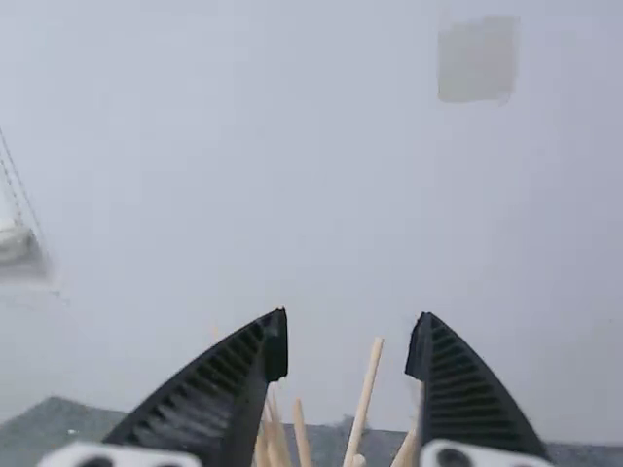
Of the point at (x=555, y=165) and the point at (x=588, y=18), nearest the camera position is the point at (x=588, y=18).
Of the point at (x=231, y=306) and the point at (x=443, y=245), nearest the camera position is the point at (x=443, y=245).
Of the point at (x=265, y=227) and the point at (x=241, y=63), nearest the camera position is the point at (x=241, y=63).
The estimated depth of the point at (x=482, y=283) from the camera is 15.4 inches.
The point at (x=482, y=283) and the point at (x=241, y=63) sit about 11.1 inches from each other.
distance from the point at (x=443, y=245) to the point at (x=588, y=18) is roughly 7.6 inches
From the point at (x=265, y=227) to the point at (x=555, y=165) it is 10.0 inches.
